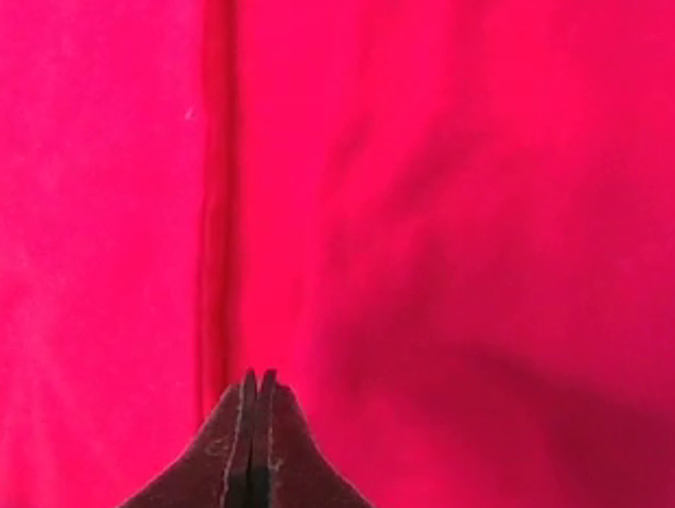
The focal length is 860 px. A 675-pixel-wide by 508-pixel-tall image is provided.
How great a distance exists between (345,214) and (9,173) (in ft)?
0.353

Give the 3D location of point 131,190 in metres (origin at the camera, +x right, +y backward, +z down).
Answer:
(-0.050, -0.205, -0.015)

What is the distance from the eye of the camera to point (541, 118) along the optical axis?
0.482 feet

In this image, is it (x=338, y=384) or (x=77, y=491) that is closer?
(x=338, y=384)

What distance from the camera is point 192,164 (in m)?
0.193

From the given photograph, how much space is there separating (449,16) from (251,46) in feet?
0.151

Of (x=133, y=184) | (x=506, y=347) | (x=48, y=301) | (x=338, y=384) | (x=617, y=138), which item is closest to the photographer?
(x=617, y=138)

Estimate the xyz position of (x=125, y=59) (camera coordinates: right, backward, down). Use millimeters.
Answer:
(-49, -196, -44)

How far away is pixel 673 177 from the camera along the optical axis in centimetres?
13.8

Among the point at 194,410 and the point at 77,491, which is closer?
the point at 194,410

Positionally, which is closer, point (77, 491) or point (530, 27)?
point (530, 27)

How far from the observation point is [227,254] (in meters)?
0.196

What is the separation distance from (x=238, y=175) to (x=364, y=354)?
48 millimetres

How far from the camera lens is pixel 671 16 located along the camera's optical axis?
13.2 centimetres

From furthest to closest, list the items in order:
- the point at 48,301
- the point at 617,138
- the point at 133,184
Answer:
the point at 48,301, the point at 133,184, the point at 617,138

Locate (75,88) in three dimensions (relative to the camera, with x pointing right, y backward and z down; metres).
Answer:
(-0.064, -0.207, -0.040)

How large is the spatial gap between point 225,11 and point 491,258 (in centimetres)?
7.6

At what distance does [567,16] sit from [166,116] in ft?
0.304

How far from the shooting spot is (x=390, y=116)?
0.532 ft

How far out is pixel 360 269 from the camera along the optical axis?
172 millimetres

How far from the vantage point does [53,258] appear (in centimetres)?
22.8

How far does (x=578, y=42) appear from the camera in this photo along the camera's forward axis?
140 millimetres

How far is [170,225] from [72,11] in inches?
2.19
